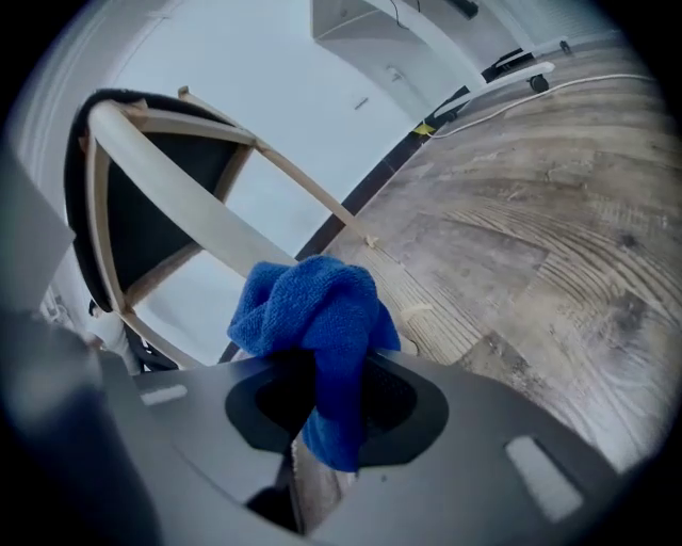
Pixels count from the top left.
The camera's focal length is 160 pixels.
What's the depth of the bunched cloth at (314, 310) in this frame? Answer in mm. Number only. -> 83
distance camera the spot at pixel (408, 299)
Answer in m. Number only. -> 0.203
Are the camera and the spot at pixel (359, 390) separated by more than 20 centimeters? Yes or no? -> No
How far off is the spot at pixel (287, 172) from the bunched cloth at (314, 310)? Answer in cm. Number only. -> 34.9
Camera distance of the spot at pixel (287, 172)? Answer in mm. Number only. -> 314
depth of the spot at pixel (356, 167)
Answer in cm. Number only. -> 63.0
